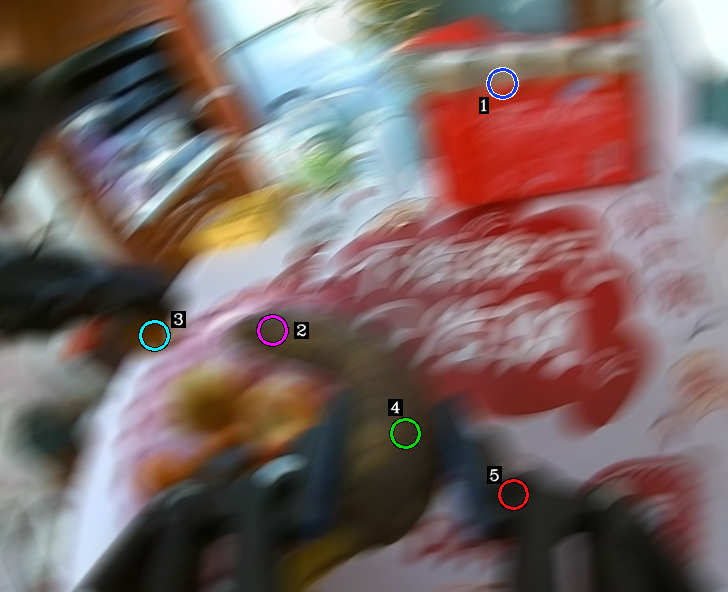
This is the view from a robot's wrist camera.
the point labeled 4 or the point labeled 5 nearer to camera the point labeled 5
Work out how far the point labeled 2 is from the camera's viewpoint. 15.2 centimetres
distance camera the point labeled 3 15.5 centimetres
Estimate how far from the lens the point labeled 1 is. 29.9 centimetres
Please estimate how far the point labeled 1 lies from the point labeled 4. 36.7 centimetres
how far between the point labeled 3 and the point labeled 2 6.9 centimetres
